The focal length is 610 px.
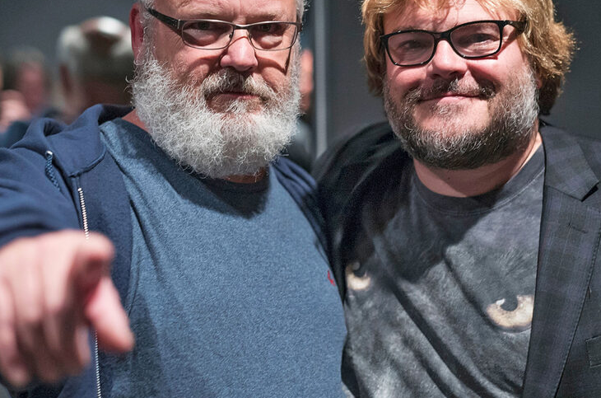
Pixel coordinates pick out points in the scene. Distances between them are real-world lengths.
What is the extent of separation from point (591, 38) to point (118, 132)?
146 cm

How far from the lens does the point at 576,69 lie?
1901 millimetres

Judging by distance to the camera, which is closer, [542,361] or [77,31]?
[542,361]

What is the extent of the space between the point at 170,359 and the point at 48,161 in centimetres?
42

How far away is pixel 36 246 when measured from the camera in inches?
24.8

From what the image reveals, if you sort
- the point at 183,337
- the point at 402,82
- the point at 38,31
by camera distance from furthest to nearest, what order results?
the point at 38,31
the point at 402,82
the point at 183,337

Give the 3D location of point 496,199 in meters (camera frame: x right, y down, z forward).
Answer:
(0.46, 0.00, 1.39)

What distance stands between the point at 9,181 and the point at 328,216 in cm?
83

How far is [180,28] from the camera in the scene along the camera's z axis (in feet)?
4.32

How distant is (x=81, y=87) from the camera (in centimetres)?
257

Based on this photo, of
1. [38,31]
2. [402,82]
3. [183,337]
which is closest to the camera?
[183,337]

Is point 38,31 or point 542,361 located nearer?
point 542,361

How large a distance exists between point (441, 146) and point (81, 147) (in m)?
0.75

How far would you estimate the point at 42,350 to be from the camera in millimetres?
607

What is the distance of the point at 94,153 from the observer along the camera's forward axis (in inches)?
46.6

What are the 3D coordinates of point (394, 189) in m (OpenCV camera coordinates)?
(0.25, -0.02, 1.56)

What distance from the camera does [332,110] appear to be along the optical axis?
249 cm

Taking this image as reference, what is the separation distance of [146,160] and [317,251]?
0.45 metres

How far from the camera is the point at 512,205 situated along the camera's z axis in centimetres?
138

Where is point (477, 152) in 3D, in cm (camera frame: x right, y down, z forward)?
(40, -10, 134)

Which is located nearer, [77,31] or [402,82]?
[402,82]

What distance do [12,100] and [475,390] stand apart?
2.18 metres

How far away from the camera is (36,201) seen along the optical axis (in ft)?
2.81
